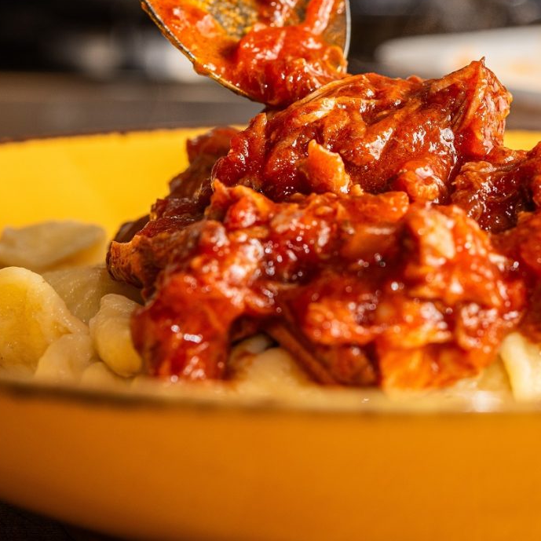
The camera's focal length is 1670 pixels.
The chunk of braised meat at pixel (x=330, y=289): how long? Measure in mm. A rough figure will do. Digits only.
59
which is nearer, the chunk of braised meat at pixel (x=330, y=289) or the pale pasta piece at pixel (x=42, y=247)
chunk of braised meat
